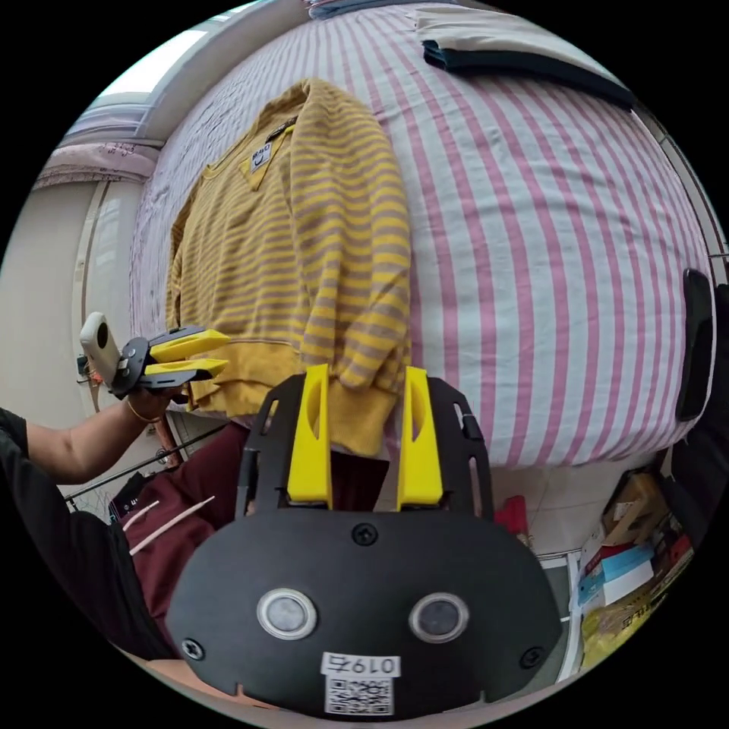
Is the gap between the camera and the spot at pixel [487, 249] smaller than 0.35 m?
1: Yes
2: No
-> 1
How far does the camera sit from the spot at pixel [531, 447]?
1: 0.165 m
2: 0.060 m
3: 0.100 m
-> 1
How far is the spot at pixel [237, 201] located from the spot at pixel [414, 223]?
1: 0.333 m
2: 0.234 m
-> 1
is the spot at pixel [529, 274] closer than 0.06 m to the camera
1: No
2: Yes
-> 1
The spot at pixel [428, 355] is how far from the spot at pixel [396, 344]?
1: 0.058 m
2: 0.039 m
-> 2
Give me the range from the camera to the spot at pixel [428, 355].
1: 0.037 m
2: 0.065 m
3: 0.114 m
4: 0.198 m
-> 4
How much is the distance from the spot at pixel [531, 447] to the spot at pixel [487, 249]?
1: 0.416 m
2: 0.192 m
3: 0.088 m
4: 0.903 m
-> 2
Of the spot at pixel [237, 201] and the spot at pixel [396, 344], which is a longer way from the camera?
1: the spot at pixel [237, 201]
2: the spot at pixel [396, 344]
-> 1
